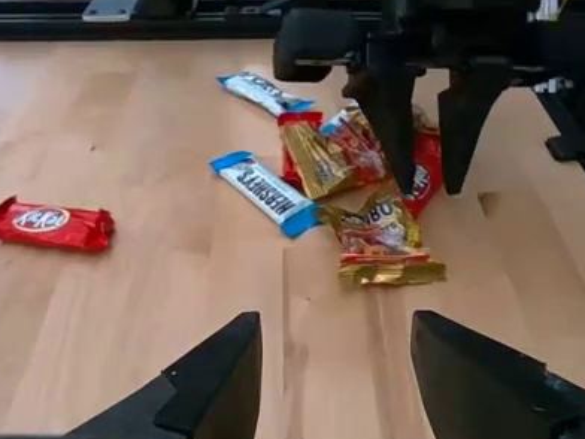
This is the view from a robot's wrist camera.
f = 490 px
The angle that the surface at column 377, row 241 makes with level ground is 6°.
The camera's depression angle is 44°.
